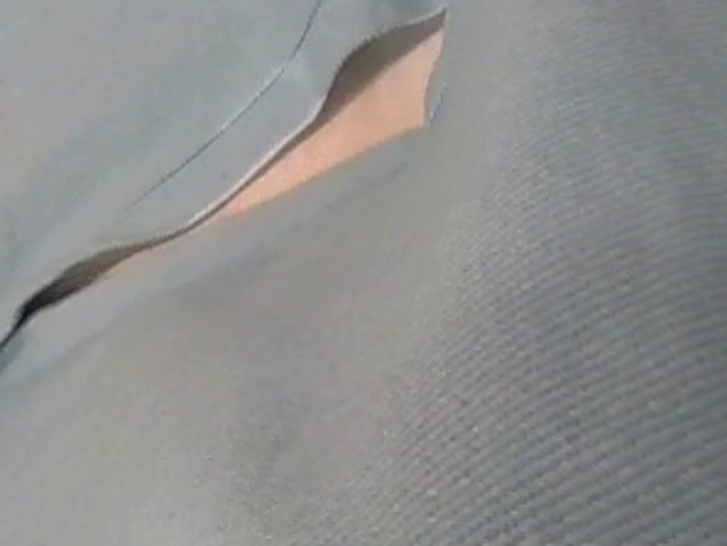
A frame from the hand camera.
1. What's the range from the camera to the surface at [219, 201]?
34.0 centimetres
2. What's the range from the camera to the surface at [324, 96]?
31.3 centimetres
3. What's the range from the camera to the surface at [79, 135]?
35.5 centimetres
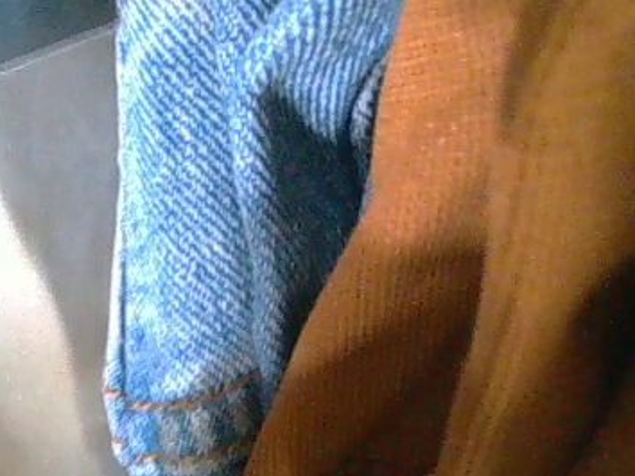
4. What's the range from the camera to the surface at [95, 448]?
9.4 centimetres
5. What's the range from the camera to the surface at [596, 351]?
7.1 centimetres
6. What's the range from the camera to the surface at [70, 42]?
9.1 centimetres
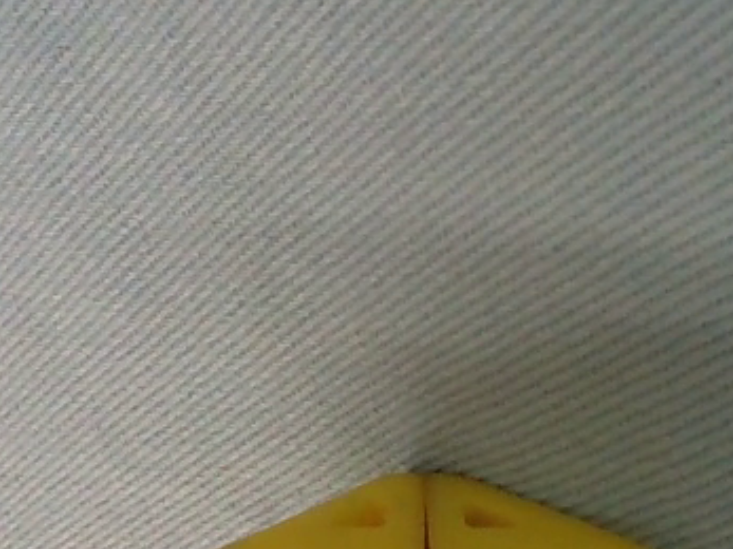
7. What's the range from the camera to the surface at [626, 412]?
8.2 centimetres
8. What's the range from the camera to the surface at [351, 279]?
8.7 centimetres
9. What's the range from the camera to the surface at [3, 520]?
12.4 centimetres
